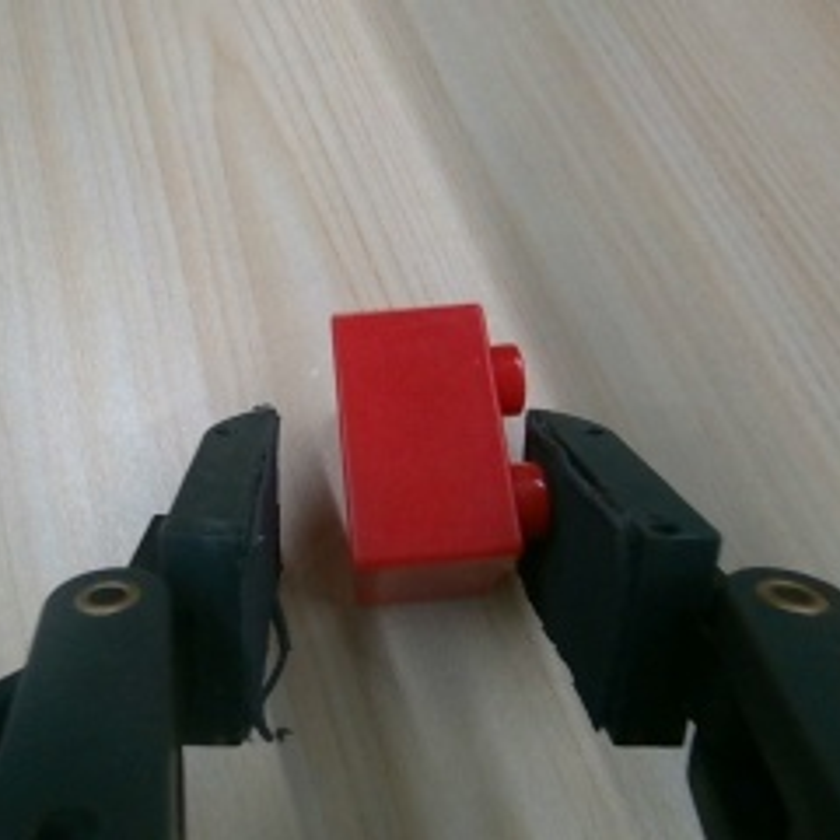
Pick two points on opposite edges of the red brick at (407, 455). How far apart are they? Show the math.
True span ≈ 1.8 cm
Edge pixels: (343, 460), (507, 448)
Span in the image = sqrt((507 - 343)^2 + (460 - 448)^2) = 164 px
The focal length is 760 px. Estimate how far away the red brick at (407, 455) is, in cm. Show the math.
Depth = focal length * true span / span in the image = 760 * 1.8 / 164 = 8.3 cm
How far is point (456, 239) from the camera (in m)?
0.14
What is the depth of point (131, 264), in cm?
13.7
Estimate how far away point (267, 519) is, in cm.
8.5
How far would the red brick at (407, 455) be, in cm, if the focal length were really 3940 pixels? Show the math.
Depth = focal length * true span / span in the image = 3940 * 1.8 / 164 = 43.2 cm
